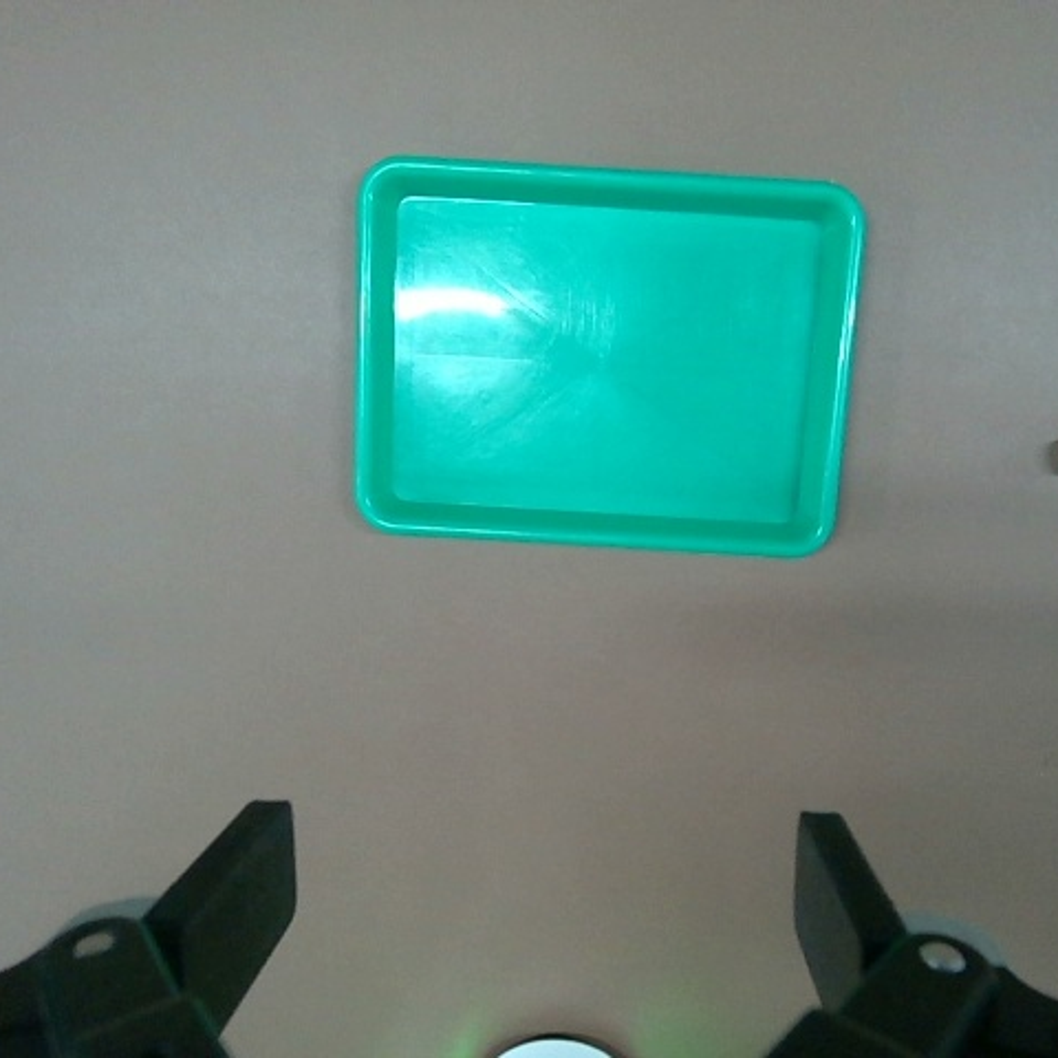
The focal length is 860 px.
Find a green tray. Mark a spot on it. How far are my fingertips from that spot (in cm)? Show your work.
Where the fingertips would meet: at (546, 861), depth ≈ 16.4 cm
Green tray: at (605, 353), depth ≈ 60.3 cm
Forward = object depth − fingertip depth = 60.3 − 16.4 = 43.9 cm
Right of the fingertips ≈ 1.4 cm
Down from the fingertips ≈ -19.2 cm
Total distance = √(forward² + right² + down²) = √(43.9² + 1.4² + (-19.2)²) = 47.9 cm
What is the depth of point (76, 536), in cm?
62.6
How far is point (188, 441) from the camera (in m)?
0.614
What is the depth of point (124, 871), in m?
0.675
